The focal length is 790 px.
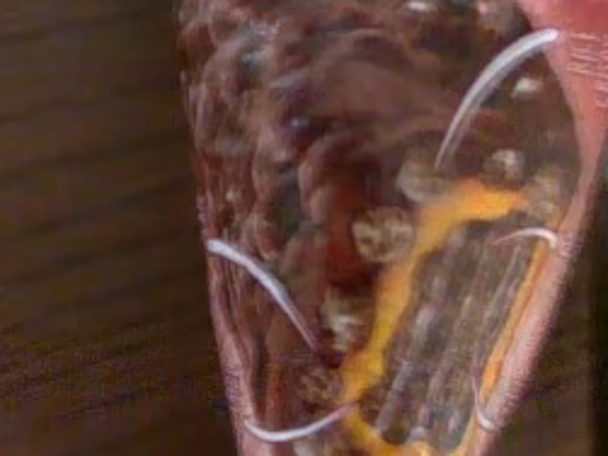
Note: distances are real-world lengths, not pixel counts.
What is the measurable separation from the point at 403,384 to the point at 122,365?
0.115ft

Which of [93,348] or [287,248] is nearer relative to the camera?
[287,248]

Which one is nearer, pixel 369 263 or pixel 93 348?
pixel 369 263

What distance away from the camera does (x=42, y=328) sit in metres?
0.084

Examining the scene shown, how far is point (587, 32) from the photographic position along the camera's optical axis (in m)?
0.068

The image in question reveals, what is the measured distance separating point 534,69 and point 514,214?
12mm

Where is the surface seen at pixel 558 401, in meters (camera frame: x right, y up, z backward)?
(0.034, -0.023, -0.104)

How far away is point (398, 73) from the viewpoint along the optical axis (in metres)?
0.063

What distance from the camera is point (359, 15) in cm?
6.4

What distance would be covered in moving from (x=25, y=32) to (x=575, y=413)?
8.2 centimetres

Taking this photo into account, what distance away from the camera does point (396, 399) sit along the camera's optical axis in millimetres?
66

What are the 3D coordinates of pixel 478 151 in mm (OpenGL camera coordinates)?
(14, 6, -64)

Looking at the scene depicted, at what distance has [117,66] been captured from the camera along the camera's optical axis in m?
0.084

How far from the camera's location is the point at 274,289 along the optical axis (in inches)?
2.61

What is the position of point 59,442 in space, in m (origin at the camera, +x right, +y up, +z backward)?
(-0.027, -0.024, -0.085)

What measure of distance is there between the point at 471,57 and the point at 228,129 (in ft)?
0.068

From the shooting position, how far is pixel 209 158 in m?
0.069

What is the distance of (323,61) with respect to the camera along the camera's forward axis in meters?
0.063

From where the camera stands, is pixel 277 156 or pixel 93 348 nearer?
pixel 277 156

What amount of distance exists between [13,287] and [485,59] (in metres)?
0.052
